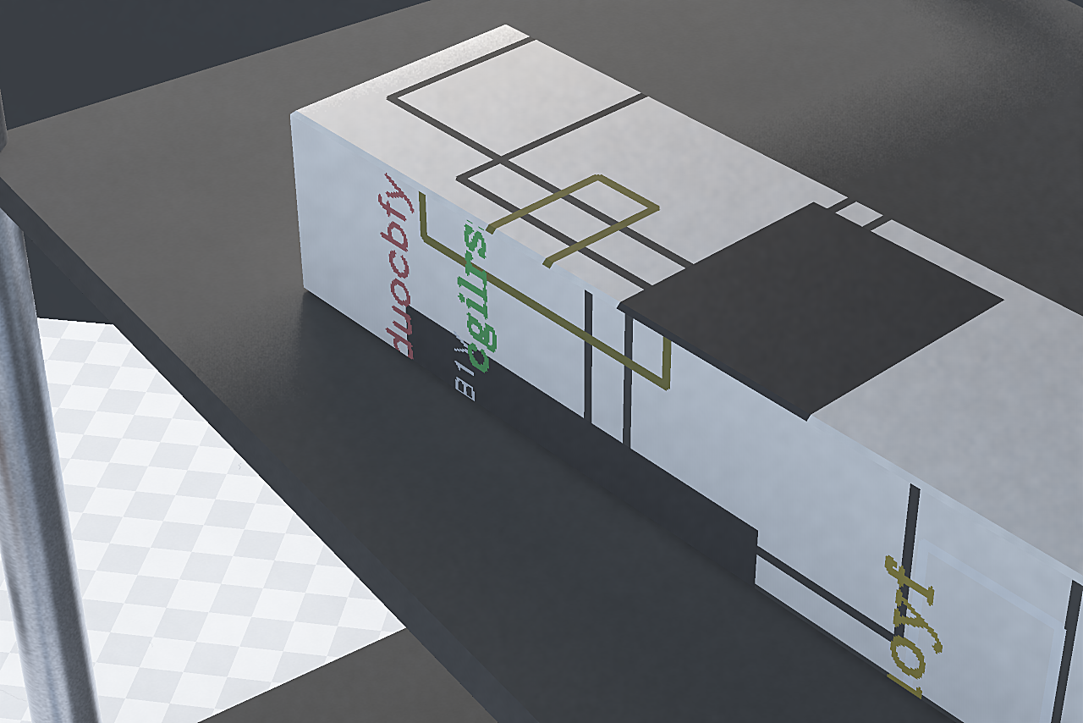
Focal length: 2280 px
I need to know if the spot at (x=386, y=8) is closer than 0.7 meters to the camera.
1. Yes
2. No
2. No
Which one's further back, the spot at (x=574, y=45) or the spot at (x=704, y=172)?
1. the spot at (x=704, y=172)
2. the spot at (x=574, y=45)
2. the spot at (x=574, y=45)
At what distance from the camera does the spot at (x=334, y=158) appear?
1. 1.707 meters
2. 0.187 meters
3. 0.817 meters
4. 0.391 meters
4. 0.391 meters
Guess how far the spot at (x=494, y=329) is from the lens.
1. 0.759 meters
2. 1.541 meters
3. 0.184 meters
4. 0.374 meters
4. 0.374 meters
Does the spot at (x=814, y=387) lie beyond 0.5 meters of the camera?
1. No
2. Yes
1. No
